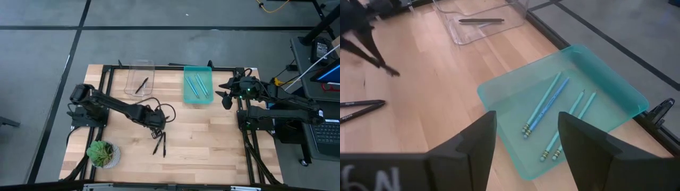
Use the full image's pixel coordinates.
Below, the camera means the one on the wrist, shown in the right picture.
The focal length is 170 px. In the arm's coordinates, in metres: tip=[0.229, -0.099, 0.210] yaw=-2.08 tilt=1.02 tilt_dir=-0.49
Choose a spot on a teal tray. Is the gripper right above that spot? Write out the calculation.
Teal tray: at (616, 79)
Going straight down, the gripper lands at: (520, 187)
Gap right in the image ≈ 0.194 m
Gap up in the image ≈ 0.177 m
Image right, in the arm's axes = (cos(yaw), sin(yaw)) = (cos(-2.08), sin(-2.08)) = (-0.487, -0.873)
Image up, in the arm's axes = (-sin(yaw), cos(yaw)) = (0.873, -0.487)
Move = gap right * image right + gap up * image up = 0.194 * (-0.487, -0.873) + 0.177 * (0.873, -0.487) = (0.060, -0.256) m
Target = tip + move = (0.229, -0.099) + (0.060, -0.256) = (0.289, -0.355) m
Distance to move = sqrt(0.060^2 + (-0.256)^2) = 0.263 m
Lined up (within 0.02 m)? 0.263 >= 0.02, so no
